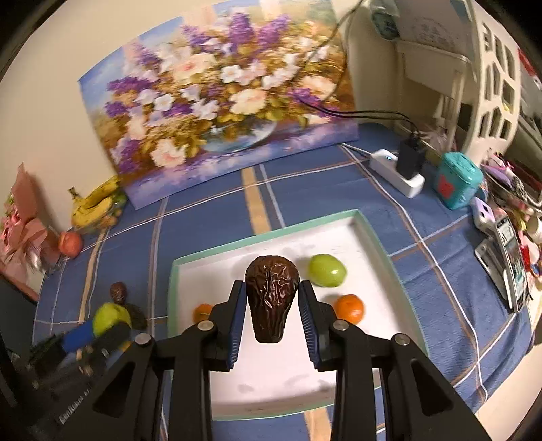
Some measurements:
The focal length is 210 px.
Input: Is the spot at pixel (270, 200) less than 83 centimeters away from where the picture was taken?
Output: Yes.
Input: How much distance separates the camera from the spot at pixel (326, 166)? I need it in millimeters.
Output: Depth: 401 millimeters.
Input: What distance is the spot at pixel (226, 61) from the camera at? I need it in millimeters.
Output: It's about 296 millimeters away.
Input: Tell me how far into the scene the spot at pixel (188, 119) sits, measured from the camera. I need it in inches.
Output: Close to 14.1 inches.
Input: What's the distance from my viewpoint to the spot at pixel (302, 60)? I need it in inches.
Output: Roughly 12.3 inches.
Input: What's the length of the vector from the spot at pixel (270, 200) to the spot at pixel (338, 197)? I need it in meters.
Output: That's roughly 0.120 meters.
